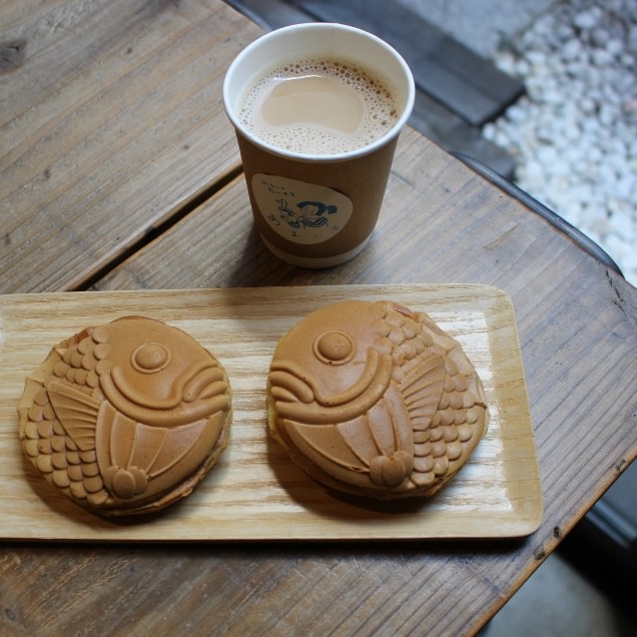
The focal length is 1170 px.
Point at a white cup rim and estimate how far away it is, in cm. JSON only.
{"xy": [320, 156], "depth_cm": 47.3}
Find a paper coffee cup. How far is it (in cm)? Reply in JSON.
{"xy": [316, 181], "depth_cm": 48.7}
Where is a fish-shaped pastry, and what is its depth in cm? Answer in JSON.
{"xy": [376, 401], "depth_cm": 47.1}
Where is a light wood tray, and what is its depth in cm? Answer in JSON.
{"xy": [251, 454], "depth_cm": 49.9}
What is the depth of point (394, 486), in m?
0.466
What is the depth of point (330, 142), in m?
0.510
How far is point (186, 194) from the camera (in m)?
0.580
